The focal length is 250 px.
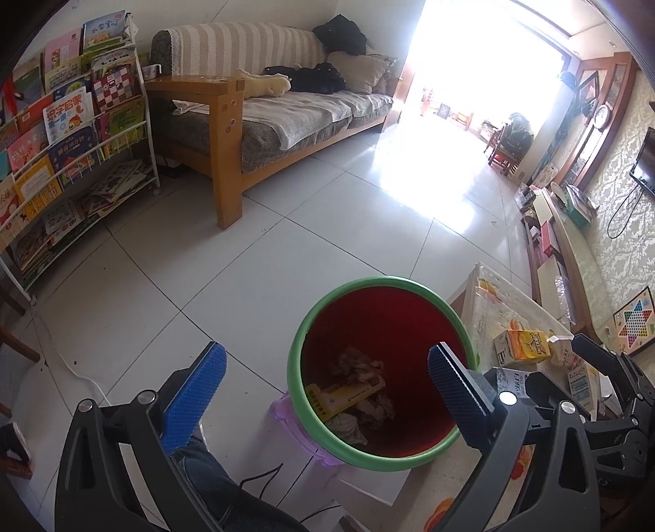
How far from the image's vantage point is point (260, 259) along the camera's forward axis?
0.91 metres

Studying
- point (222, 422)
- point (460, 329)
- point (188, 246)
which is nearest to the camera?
point (460, 329)

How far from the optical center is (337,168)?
1.43 meters

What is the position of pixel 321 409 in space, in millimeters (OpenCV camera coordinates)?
(-11, 237, 399)

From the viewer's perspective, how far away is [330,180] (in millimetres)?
1326

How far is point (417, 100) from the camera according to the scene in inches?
107.29

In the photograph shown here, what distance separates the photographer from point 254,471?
49.3cm

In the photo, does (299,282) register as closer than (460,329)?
No

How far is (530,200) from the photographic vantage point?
1.67 m

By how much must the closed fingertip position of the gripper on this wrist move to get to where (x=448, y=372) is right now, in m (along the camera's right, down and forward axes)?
(0.049, 0.004, -0.043)

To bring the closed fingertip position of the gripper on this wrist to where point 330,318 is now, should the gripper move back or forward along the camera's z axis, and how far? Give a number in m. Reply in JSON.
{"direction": "forward", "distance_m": 0.210}

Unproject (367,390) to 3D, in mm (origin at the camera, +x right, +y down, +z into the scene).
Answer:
(74, 213, 427)

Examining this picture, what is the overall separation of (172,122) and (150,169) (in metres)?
0.26

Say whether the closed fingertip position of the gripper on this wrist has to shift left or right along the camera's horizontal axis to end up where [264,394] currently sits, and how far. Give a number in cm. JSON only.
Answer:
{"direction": "left", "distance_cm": 17.8}

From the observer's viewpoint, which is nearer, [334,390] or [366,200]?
[334,390]

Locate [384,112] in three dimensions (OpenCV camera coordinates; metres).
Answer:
(0.457, -1.319, 1.689)

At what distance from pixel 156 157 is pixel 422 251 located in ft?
4.91

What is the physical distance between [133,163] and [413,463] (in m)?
1.53

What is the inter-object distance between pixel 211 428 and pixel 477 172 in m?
2.93

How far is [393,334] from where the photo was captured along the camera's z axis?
0.40 metres

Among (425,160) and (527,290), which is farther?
(425,160)

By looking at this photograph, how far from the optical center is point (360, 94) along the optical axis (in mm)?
1503

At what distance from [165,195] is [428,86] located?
3886 millimetres

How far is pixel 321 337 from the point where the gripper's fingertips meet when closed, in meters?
0.24

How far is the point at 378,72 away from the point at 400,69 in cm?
35.2

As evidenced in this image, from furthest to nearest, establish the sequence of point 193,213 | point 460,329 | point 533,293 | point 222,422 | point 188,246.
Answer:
1. point 533,293
2. point 193,213
3. point 188,246
4. point 222,422
5. point 460,329

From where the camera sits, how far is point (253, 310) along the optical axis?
0.78 m
